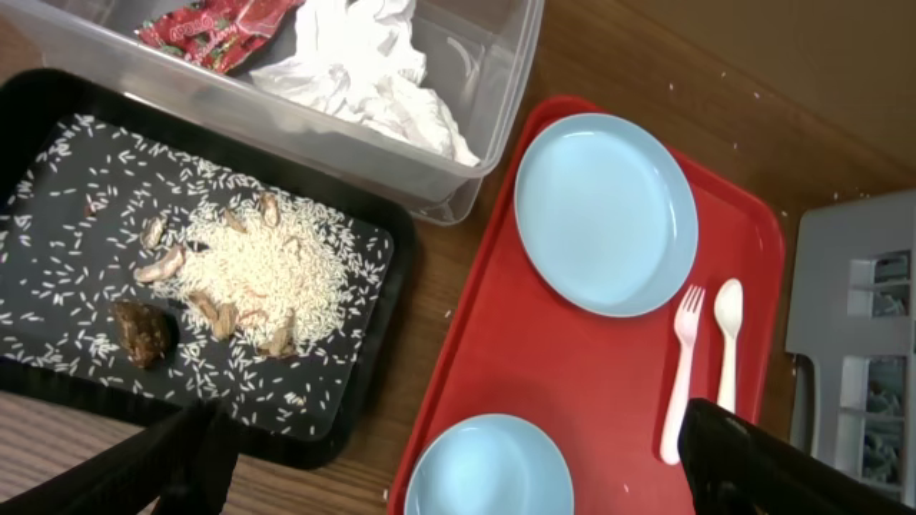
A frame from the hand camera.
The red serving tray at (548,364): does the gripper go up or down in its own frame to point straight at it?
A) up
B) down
B
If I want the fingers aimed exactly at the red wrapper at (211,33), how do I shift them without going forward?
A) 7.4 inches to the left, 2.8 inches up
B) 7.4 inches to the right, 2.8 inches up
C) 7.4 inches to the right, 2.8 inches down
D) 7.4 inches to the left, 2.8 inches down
A
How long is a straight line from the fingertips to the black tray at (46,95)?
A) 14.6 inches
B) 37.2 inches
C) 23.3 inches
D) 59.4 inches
A
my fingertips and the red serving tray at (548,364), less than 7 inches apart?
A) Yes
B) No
B
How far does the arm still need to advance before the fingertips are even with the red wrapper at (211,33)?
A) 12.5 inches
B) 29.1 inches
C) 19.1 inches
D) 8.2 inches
A
